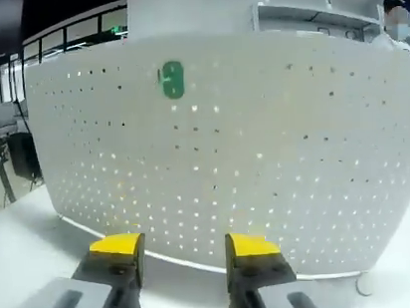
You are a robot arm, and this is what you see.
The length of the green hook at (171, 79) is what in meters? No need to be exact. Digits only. 0.04
